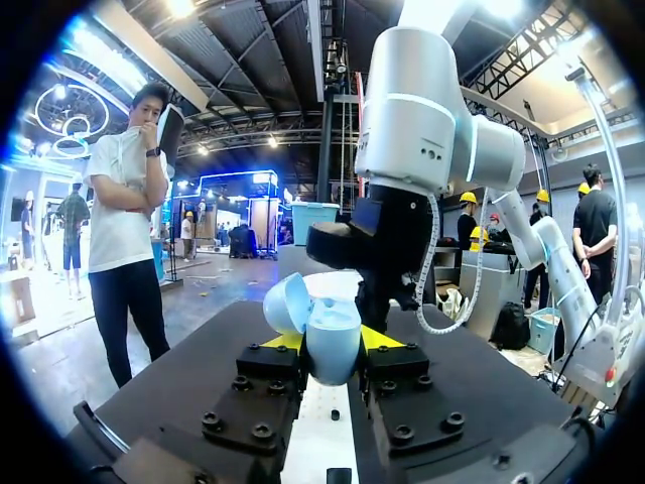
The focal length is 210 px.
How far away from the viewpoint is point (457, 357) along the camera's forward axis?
1.074 feet

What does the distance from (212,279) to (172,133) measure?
2.734 metres

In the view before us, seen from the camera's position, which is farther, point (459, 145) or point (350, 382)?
point (350, 382)

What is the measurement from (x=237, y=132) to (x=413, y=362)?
22.733ft

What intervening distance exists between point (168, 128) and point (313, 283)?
344.2cm

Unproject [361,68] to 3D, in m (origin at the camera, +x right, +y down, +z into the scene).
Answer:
(0.444, -2.733, 2.370)

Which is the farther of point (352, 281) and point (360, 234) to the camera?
point (352, 281)

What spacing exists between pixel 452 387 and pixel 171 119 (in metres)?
4.076

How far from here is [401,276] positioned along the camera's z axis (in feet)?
0.656

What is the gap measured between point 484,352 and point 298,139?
6.566 meters

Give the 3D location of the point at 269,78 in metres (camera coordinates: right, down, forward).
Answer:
(-1.416, -3.814, 3.524)

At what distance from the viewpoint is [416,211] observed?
179 millimetres

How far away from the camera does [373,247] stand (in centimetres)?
18.5

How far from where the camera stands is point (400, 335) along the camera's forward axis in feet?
1.493

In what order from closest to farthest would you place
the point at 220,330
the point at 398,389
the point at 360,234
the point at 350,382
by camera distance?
the point at 398,389 < the point at 360,234 < the point at 350,382 < the point at 220,330

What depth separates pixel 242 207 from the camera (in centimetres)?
619.7

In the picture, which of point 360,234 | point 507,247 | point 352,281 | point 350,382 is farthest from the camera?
point 507,247

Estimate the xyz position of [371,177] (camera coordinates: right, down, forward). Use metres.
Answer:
(0.034, -0.061, 0.178)

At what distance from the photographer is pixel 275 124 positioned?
17.448ft

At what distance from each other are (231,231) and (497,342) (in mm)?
6497

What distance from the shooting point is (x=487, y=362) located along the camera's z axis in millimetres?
283

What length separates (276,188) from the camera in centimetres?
617.5

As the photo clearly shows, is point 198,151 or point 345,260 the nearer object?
point 345,260
